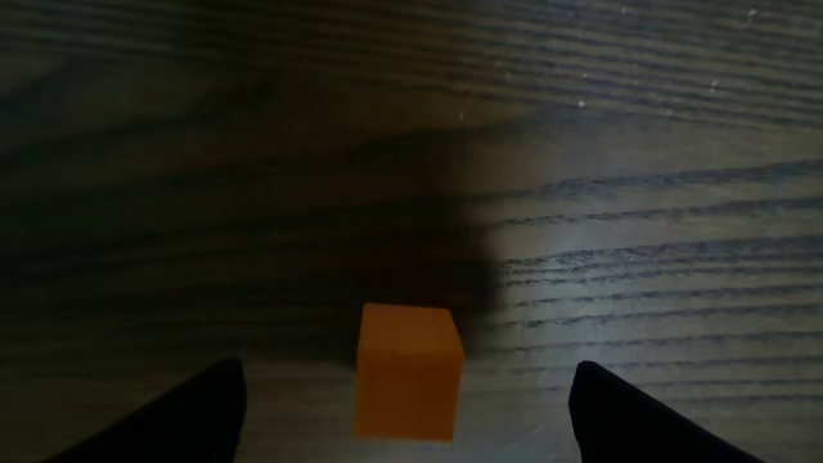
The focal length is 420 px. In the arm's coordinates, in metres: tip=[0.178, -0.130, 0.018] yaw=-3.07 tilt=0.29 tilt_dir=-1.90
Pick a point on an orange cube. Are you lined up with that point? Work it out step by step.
Orange cube: at (409, 386)
Where the gripper would land: (403, 385)
Error right in the picture ≈ 0.002 m
Error up in the picture ≈ 0.000 m
Picture right, in the arm's axes = (cos(yaw), sin(yaw)) = (cos(-3.07), sin(-3.07)) = (-0.997, -0.072)
Picture up, in the arm's axes = (-sin(yaw), cos(yaw)) = (0.072, -0.997)
Move = error right × picture right + error up × picture up = 0.002 × (-0.997, -0.072) + 0.000 × (0.072, -0.997) = (-0.002, 0.000) m
New position = tip + move = (0.178, -0.130) + (-0.002, 0.000) = (0.176, -0.130) m
Length of the move = √((-0.002)² + 0.000²) = 0.002 m
Lined up (within 0.02 m)? 0.002 < 0.02, so yes
